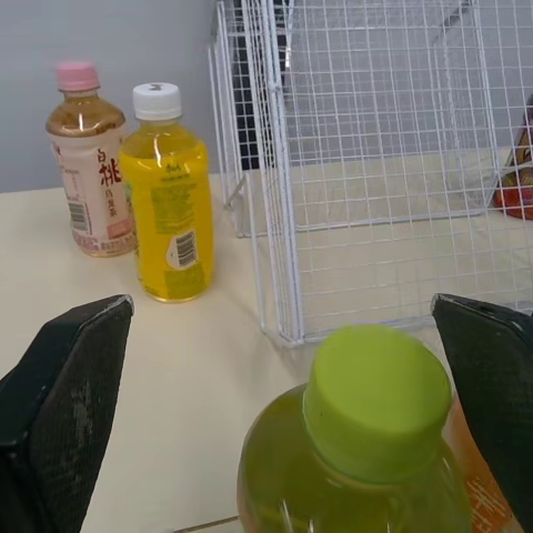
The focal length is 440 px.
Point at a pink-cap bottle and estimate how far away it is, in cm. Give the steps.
Position in the image: (76, 74)
Edges: (57, 76), (97, 76)
Size in the image = 97 - 57 = 40 px
Real size ~ 2.8 cm
Depth = focal length * real size / size in the image = 440 * 2.8 / 40 = 30.8 cm
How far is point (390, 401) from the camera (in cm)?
8.1
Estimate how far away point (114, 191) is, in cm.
36.3
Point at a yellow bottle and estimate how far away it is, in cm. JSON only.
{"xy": [162, 158], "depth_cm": 28.1}
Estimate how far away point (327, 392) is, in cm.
8.3
